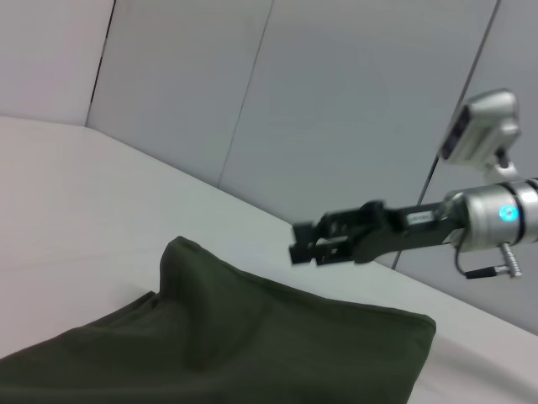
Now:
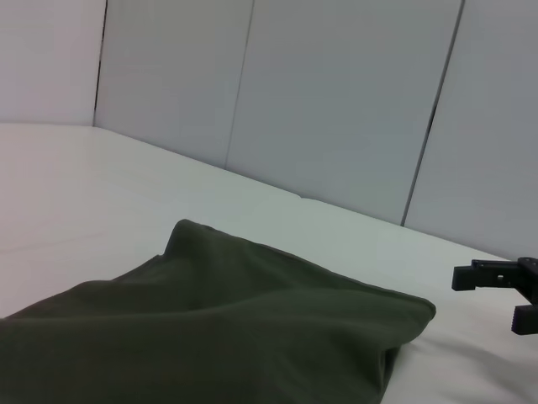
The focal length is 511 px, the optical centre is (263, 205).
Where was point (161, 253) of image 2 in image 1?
[156, 288]
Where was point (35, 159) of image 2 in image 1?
[24, 162]
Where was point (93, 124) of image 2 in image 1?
[86, 125]
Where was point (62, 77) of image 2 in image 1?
[59, 74]
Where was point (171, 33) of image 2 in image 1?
[178, 42]
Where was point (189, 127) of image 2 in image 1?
[186, 140]
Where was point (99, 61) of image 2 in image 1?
[99, 61]
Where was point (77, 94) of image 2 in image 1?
[72, 92]
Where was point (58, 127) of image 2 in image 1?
[49, 124]
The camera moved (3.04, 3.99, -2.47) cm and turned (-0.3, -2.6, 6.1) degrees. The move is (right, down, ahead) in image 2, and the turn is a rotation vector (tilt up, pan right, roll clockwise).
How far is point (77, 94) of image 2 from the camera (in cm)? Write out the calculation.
In image 1: (72, 92)
Lens distortion: small
Corrected for the turn = (72, 92) rotated by (0.3, 2.6, -6.1) degrees = (87, 110)
Parallax in y = 110 - 94 = 16 px
Pixels from centre = 110 - 205 = -95 px
Depth = (focal length × move down - pixels from centre × move ahead) / parallax = (511 × 3.99 - (-95) × (-2.47)) / 16 = (2038.89 - 234.65) / 16 = 1804.24 / 16 = 112.8 cm
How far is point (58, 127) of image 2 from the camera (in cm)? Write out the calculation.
In image 1: (49, 124)
Lens distortion: small
Corrected for the turn = (49, 124) rotated by (0.3, 2.6, -6.1) degrees = (68, 144)
Parallax in y = 144 - 127 = 17 px
Pixels from centre = 144 - 205 = -61 px
Depth = (focal length × move down - pixels from centre × move ahead) / parallax = (511 × 3.99 - (-61) × (-2.47)) / 17 = (2038.89 - 150.67) / 17 = 1888.22 / 17 = 111.1 cm
